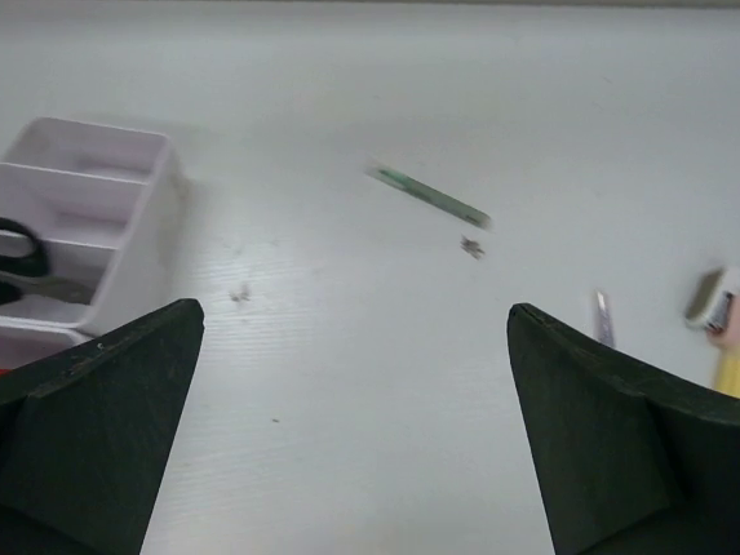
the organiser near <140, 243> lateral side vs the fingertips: left
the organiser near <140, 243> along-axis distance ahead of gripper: 5 in
